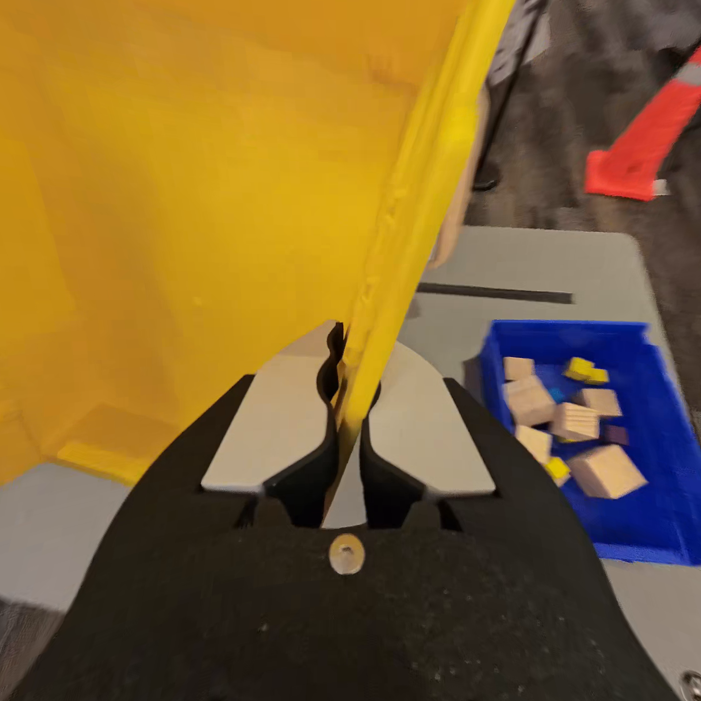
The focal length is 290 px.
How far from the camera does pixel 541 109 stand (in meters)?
1.820

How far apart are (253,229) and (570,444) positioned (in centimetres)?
52.2

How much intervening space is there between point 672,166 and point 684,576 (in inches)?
84.49

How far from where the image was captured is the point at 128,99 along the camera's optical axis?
5.33 inches

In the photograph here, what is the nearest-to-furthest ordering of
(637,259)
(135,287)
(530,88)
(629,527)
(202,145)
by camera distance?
(202,145) < (135,287) < (629,527) < (637,259) < (530,88)

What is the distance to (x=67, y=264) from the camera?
0.179 meters

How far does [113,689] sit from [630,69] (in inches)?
127.09

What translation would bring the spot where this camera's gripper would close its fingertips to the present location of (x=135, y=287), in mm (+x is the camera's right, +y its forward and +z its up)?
(-130, 36, 28)

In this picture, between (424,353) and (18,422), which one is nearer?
(18,422)

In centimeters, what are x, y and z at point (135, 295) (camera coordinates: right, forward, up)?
(-13.3, 18.2, 3.4)

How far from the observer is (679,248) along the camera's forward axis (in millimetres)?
1358

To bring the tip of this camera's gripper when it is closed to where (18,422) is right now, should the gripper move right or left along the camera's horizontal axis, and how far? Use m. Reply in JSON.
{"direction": "left", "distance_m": 0.204}

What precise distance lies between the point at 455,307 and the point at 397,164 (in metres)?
0.473

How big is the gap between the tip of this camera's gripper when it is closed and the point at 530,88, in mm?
2717

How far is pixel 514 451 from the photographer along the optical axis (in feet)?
0.235

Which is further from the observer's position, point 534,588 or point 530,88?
point 530,88

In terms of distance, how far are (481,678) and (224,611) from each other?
3.6 cm

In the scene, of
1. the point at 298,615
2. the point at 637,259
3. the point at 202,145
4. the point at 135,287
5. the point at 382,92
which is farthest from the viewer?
the point at 637,259

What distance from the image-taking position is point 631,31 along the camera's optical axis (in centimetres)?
208.3

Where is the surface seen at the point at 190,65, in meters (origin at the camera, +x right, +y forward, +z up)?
(-0.068, 0.126, 0.122)

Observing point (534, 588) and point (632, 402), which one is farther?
point (632, 402)

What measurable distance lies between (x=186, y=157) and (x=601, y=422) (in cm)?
59.3

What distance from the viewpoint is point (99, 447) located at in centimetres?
20.5

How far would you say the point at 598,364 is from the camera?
0.475 meters

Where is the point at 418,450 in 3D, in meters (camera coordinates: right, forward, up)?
(0.016, 0.071, -0.024)

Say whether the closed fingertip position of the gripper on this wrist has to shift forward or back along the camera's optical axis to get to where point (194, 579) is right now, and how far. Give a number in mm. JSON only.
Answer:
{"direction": "back", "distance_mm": 97}

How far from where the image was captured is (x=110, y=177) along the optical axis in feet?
0.500
